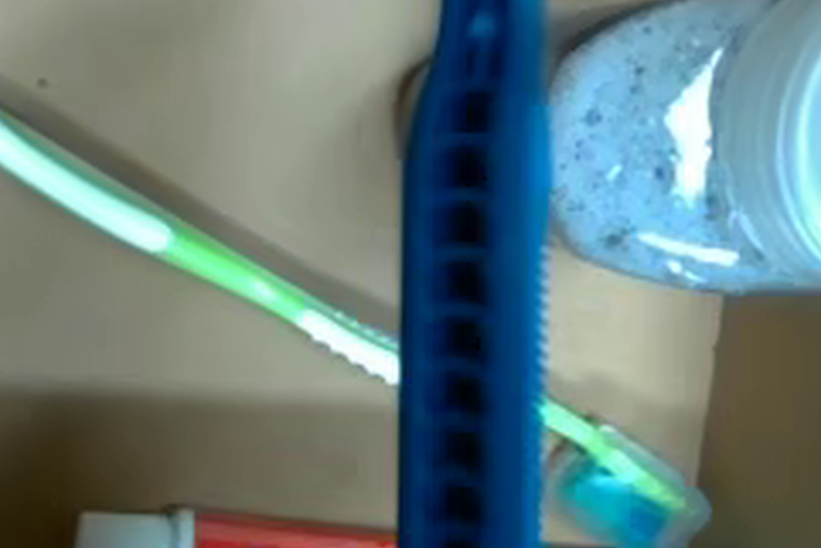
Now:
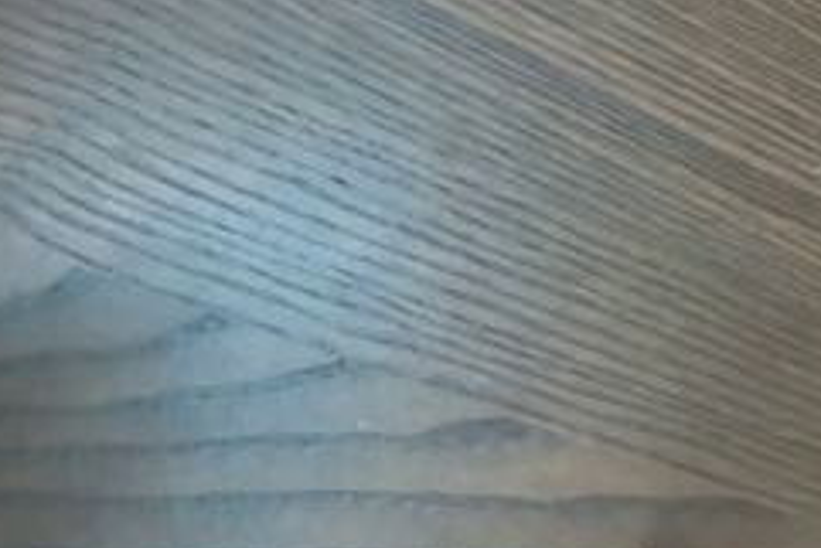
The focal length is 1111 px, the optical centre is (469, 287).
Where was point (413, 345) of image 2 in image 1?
out of view
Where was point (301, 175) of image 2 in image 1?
out of view
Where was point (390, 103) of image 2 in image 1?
out of view
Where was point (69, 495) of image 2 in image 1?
out of view
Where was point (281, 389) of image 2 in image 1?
out of view
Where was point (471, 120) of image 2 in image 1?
out of view
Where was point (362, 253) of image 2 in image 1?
out of view
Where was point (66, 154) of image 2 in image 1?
out of view
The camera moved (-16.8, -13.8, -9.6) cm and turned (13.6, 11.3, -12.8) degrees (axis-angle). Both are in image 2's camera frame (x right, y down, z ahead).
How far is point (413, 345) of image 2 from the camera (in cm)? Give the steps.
Same point in image 1: out of view, so can't triangulate
Depth ≈ 27.5 cm
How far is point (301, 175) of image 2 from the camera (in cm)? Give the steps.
Same point in image 1: out of view, so can't triangulate
Depth ≈ 26.2 cm
